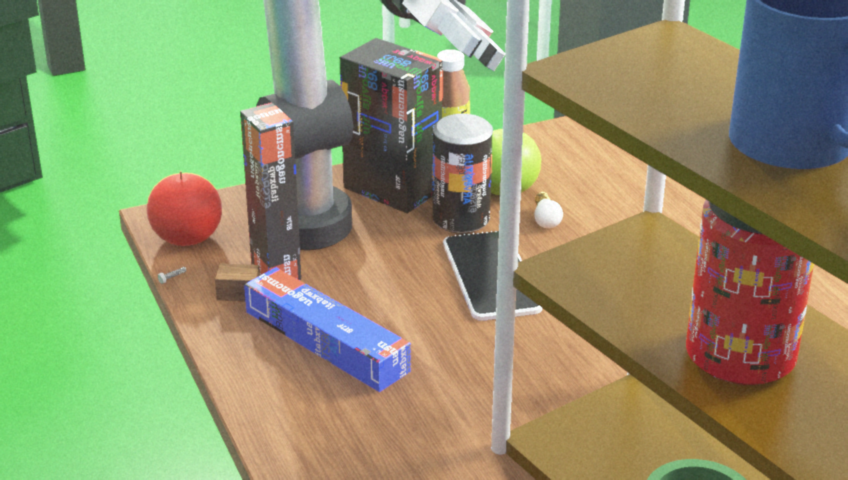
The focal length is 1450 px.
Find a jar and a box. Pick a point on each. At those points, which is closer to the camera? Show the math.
Jar: at (745, 302), depth ≈ 104.3 cm
Box: at (328, 329), depth ≈ 142.5 cm
Compare the depths: 104.3 < 142.5
Closer to the camera: jar
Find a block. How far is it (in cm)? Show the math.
Pixel: (234, 280)
Edges: (236, 300), (237, 264)
Apparent span = √((237 - 236)² + (300 - 264)²) = 36 px
Real span ≈ 3.8 cm
Depth = focal length × real span / apparent span = 1450 × 3.8 / 36 = 153.1 cm
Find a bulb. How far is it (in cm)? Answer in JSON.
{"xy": [547, 211], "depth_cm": 163.0}
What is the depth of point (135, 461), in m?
2.46
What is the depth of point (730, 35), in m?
3.91
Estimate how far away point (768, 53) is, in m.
0.96
